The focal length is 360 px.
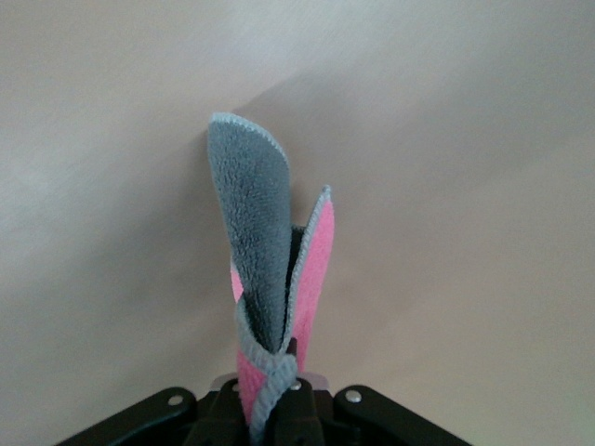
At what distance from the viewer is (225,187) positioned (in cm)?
16.2

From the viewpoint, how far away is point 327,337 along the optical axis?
28.8cm

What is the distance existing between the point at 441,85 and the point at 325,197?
0.109 meters

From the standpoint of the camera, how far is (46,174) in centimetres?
22.5

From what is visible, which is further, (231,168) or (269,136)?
(269,136)

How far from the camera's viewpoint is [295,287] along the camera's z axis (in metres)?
0.151

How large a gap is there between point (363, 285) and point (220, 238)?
0.112 m

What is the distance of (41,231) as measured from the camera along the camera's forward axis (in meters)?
0.234

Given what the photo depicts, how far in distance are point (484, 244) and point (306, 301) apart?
0.167 m

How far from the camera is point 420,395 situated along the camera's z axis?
32.2cm

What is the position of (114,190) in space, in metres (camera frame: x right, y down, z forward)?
(-0.120, -0.022, 0.232)

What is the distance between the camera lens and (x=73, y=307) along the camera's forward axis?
0.833 ft

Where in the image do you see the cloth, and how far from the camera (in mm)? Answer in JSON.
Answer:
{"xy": [270, 251], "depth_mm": 145}

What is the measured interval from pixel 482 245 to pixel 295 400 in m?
0.213

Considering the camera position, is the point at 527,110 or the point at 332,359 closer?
the point at 527,110

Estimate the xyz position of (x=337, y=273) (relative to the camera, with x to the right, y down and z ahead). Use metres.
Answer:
(0.028, 0.037, 0.268)

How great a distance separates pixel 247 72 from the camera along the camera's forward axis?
21.1 centimetres

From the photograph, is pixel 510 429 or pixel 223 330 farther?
pixel 510 429
